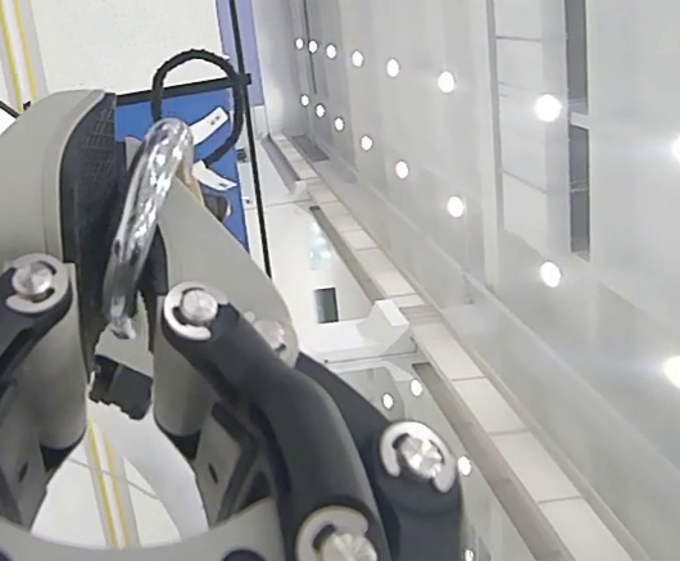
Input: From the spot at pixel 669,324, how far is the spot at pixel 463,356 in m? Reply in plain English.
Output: ~2.0 m
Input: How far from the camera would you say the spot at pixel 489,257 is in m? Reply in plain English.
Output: 6.5 m from the camera.
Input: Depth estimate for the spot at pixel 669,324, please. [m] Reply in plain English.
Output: I'd say 5.1 m.
